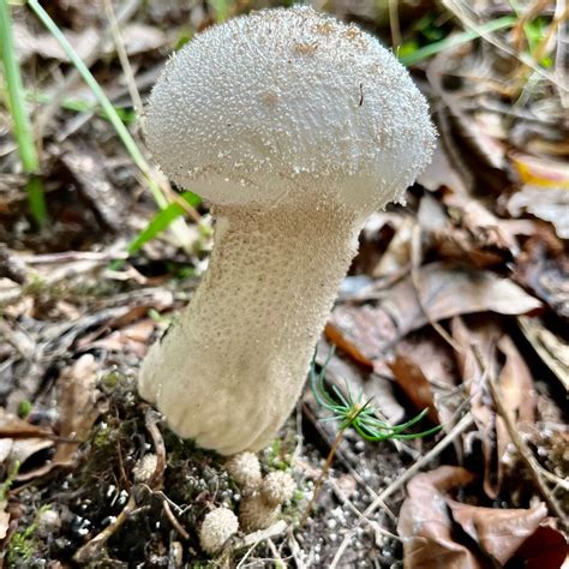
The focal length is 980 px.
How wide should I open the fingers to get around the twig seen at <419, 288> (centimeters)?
About 0.2 cm
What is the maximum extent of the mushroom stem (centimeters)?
About 5.3 cm
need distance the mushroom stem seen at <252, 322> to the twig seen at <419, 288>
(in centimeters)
About 9.4 cm
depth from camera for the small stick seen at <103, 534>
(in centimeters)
About 18.6 cm
